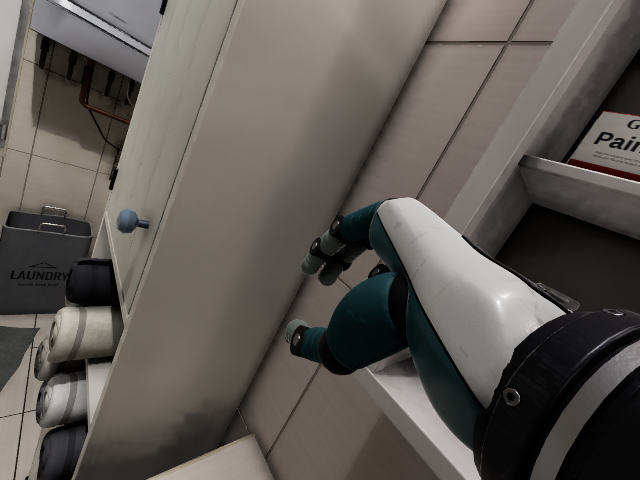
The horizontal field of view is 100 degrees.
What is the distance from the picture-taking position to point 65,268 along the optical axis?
4.724ft

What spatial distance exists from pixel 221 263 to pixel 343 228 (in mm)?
287

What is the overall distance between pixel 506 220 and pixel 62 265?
1.938 m

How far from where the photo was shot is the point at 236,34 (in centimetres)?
27.8

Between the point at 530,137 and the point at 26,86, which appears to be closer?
the point at 530,137

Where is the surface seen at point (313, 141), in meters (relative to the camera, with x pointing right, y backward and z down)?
(-0.010, -0.397, -0.145)

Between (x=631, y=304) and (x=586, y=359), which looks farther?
(x=631, y=304)

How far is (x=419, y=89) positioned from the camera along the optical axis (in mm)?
433

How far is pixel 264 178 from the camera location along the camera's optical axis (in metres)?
0.378

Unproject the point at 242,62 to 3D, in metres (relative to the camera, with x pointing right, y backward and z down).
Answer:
(-0.084, -0.293, -0.193)

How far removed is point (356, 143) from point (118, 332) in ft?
1.824

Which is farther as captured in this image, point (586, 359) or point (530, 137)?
point (530, 137)

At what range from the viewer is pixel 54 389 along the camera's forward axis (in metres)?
0.479

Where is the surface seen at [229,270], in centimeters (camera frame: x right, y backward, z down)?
(-14.0, -41.8, 4.7)

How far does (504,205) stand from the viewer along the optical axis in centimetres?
25.1

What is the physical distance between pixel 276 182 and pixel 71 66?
1.454 metres

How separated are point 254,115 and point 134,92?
5.157 ft

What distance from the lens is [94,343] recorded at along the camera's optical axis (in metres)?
0.483

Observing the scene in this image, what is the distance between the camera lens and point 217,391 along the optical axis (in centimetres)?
54.6

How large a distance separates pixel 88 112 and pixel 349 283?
168.7cm

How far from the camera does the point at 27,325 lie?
1383 millimetres

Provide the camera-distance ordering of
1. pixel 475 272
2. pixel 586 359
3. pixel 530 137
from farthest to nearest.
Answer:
pixel 530 137
pixel 475 272
pixel 586 359

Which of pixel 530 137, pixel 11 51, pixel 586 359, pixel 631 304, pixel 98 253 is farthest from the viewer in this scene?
pixel 11 51
